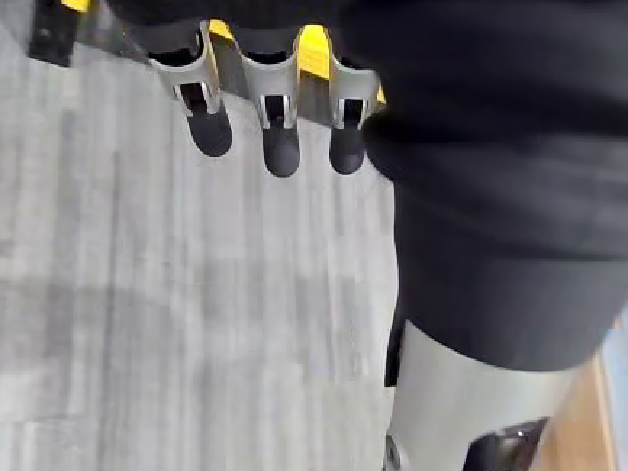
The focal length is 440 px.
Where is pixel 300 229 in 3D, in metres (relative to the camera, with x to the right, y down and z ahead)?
(-0.021, -0.010, 0.750)

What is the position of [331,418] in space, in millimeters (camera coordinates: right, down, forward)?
(29, 289, 704)

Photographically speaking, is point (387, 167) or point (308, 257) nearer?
point (387, 167)

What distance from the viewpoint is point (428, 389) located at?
0.061 meters

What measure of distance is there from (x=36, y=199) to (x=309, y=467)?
0.514m

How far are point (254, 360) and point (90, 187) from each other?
31.8cm

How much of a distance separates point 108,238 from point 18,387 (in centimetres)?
18.6

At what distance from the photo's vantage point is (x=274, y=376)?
0.671 meters

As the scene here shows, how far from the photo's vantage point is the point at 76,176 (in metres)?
0.594

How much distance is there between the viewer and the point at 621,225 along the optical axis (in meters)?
0.047

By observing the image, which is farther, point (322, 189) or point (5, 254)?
point (322, 189)

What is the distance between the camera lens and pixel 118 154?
2.052 feet

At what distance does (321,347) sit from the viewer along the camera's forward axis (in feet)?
2.366

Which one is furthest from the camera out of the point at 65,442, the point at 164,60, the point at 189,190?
the point at 189,190

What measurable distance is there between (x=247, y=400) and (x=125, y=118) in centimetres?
42.9

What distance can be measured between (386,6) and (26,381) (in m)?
0.599

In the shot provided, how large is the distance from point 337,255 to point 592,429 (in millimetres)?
650

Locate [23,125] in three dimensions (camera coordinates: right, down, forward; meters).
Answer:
(-0.349, -0.135, 0.580)

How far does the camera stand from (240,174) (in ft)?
2.332

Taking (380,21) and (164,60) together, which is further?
(164,60)

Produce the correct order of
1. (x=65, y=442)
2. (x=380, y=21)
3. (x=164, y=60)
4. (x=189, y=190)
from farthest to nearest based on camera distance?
(x=189, y=190), (x=65, y=442), (x=164, y=60), (x=380, y=21)

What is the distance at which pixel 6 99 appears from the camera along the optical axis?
57.6 cm

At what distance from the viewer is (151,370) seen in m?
0.587
